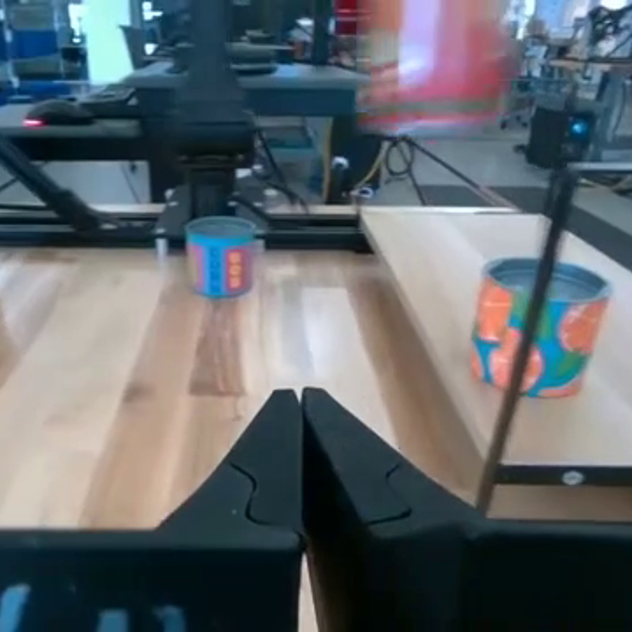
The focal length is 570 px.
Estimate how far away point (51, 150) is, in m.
1.058
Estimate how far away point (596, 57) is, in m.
3.690
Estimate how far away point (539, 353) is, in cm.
30.7
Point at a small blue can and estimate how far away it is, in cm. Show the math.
Pixel: (220, 236)
Edge pixels: (221, 216), (221, 297)
Size in pixels = 297 − 216 = 81 px
Actual size ≈ 8.1 cm
Distance from the camera = focal length × actual size ÷ size in pixels = 570 × 8.1 ÷ 81 = 57.0 cm
